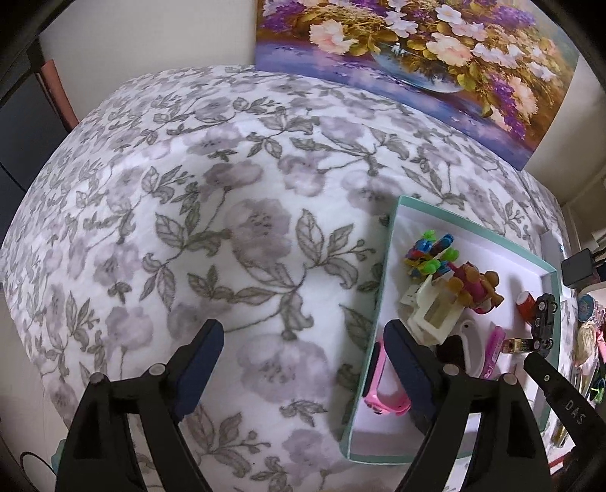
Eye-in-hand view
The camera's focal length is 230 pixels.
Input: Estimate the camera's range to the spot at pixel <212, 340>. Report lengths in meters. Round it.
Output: about 0.09 meters
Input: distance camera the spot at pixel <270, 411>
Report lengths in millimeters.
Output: about 155 millimeters
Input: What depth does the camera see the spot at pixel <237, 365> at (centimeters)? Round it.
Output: about 17 centimeters
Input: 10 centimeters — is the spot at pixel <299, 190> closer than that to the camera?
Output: nope
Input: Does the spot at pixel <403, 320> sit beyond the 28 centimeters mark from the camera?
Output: nope
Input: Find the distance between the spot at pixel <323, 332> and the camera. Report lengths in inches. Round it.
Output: about 7 inches
